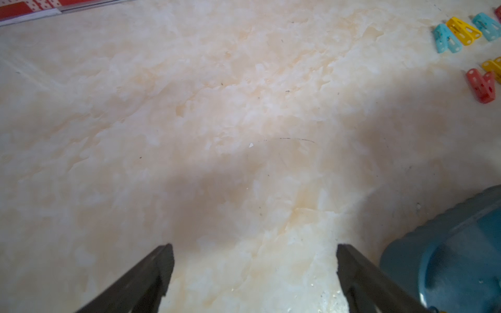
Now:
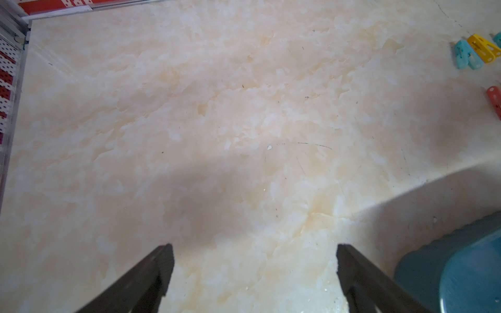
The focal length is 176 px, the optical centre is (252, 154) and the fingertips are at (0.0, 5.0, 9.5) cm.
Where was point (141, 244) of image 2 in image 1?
[122, 254]
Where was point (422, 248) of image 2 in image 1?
[406, 235]
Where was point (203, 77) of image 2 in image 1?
[180, 77]
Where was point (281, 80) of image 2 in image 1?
[261, 76]
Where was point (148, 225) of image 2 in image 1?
[128, 234]
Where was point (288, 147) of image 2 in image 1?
[270, 144]
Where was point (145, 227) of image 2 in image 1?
[125, 236]
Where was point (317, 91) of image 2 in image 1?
[298, 84]
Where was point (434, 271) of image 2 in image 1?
[417, 257]
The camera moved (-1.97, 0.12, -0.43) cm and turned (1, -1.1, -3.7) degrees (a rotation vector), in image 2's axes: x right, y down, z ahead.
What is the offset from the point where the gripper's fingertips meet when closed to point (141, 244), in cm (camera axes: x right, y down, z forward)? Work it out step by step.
Match in image 1: (122, 254)
Lens distortion: small
Without the rotation = (122, 254) rotated by (-1, 1.1, 3.7) degrees = (120, 248)
Disparity in x = 120 - 141 = -21 px
Pixels from centre = 120 - 252 = -132 px
Depth = (focal length * move right - pixels from centre * move ahead) / disparity = (176 * (-1.97) - (-132) * (-0.43)) / (-21) = (-346.72 - 56.76) / (-21) = -403.48 / (-21) = 19.2 cm
Right of the camera ≈ -12.2 cm
Down from the camera ≈ 9.3 cm
Offset = (right, down, depth) - fingertips = (-12.2, 9.3, 19.2) - (0.0, 5.0, 9.5) = (-12.2, 4.3, 9.7) cm
Would the fingertips close on that exact spot? no
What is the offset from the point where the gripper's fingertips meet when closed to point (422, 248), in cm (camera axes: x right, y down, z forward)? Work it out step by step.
Match in image 1: (406, 235)
Lens distortion: small
Without the rotation = (406, 235) rotated by (-1, 1.1, 3.7) degrees = (408, 250)
Disparity in x = 408 - 422 = -14 px
Pixels from centre = 408 - 252 = 156 px
Depth = (focal length * move right - pixels from centre * move ahead) / disparity = (176 * (-1.97) - 156 * (-0.43)) / (-14) = (-346.72 - (-67.08)) / (-14) = -279.64 / (-14) = 20.0 cm
Right of the camera ≈ 19.3 cm
Down from the camera ≈ 10.0 cm
Offset = (right, down, depth) - fingertips = (19.3, 10.0, 20.0) - (0.0, 5.0, 9.5) = (19.3, 5.0, 10.5) cm
Would the fingertips close on that exact spot? no
